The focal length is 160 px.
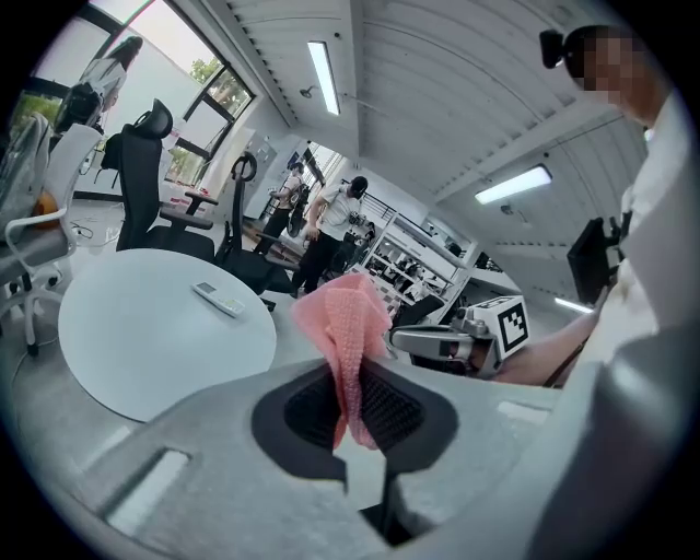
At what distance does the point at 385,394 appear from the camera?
7.7cm

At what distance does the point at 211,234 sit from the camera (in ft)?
7.32

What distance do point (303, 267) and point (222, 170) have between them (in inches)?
102.94

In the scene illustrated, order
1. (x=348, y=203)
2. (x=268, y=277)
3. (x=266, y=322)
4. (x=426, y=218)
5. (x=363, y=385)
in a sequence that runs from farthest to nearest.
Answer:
(x=426, y=218), (x=348, y=203), (x=268, y=277), (x=266, y=322), (x=363, y=385)

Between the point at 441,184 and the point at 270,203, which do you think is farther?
the point at 270,203

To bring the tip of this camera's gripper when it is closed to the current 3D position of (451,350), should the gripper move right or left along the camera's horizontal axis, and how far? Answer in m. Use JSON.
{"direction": "right", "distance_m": 0.116}

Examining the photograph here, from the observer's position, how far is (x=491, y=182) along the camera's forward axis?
1.78 meters

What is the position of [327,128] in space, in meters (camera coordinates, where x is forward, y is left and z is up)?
(2.944, 0.508, 3.350)

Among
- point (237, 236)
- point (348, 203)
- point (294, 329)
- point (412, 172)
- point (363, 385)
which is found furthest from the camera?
point (412, 172)

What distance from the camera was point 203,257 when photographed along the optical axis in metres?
0.79

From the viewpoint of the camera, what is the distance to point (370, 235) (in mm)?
3920

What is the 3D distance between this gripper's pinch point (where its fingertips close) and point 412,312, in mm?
1810

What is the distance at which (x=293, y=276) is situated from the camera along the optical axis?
2.20m

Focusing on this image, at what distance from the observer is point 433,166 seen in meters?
2.45

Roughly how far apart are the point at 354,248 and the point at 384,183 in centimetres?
199.4

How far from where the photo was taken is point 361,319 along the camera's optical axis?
98mm

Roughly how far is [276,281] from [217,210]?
2.88m

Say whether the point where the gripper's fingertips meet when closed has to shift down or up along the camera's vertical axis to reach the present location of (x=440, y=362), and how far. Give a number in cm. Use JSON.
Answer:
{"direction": "down", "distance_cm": 5.8}

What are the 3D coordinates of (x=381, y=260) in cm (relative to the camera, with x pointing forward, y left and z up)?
(297.1, -56.3, 30.9)

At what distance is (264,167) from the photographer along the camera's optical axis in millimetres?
3072

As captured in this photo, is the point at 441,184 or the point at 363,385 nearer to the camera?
the point at 363,385

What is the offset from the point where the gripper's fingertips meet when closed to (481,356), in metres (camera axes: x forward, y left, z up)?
(0.052, -0.155, -0.044)

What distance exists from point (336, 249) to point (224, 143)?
3212mm

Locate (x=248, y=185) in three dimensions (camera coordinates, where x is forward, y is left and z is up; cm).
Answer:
(298.7, 219.7, 200.8)

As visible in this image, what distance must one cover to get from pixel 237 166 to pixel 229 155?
2.68 metres

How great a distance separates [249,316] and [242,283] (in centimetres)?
15.8

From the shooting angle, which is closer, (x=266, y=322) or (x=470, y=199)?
(x=266, y=322)
